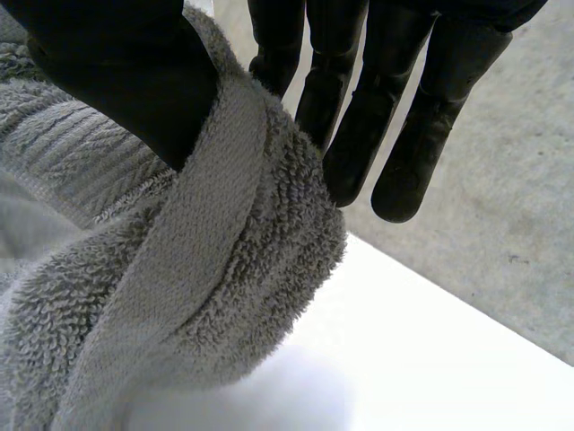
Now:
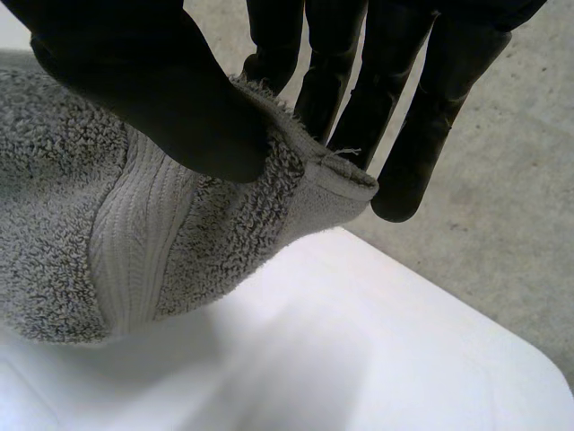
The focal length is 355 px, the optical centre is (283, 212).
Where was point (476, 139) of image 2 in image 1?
[538, 167]
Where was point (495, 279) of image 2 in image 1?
[561, 315]
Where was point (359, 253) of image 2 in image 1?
[411, 287]
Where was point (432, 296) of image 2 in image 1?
[493, 334]
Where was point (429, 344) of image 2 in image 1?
[500, 395]
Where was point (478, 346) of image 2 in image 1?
[552, 394]
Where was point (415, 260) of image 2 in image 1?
[470, 292]
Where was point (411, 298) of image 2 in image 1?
[472, 338]
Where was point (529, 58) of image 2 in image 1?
out of view
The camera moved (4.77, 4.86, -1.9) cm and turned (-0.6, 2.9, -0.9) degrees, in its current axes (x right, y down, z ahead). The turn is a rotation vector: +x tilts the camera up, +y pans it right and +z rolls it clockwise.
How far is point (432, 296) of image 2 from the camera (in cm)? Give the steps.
In image 1: (493, 334)
Lens distortion: small
Corrected for the turn = (493, 334) rotated by (0.6, -2.9, 0.9) degrees = (467, 330)
Shift in x = 467 - 432 = 35 px
Pixels from centre = 467 - 283 = 184 px
Depth = (focal length * move right - pixels from centre * move ahead) / shift = (355 * 4.77 - 184 * (-1.9)) / 35 = (1693.35 - (-349.6)) / 35 = 2042.95 / 35 = 58.4 cm
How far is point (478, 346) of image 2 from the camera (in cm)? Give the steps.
In image 1: (552, 394)
Lens distortion: small
Corrected for the turn = (552, 394) rotated by (0.6, -2.9, 0.9) degrees = (521, 387)
Shift in x = 521 - 478 = 43 px
Pixels from centre = 521 - 283 = 238 px
Depth = (focal length * move right - pixels from centre * move ahead) / shift = (355 * 4.77 - 238 * (-1.9)) / 43 = (1693.35 - (-452.2)) / 43 = 2145.55 / 43 = 49.9 cm
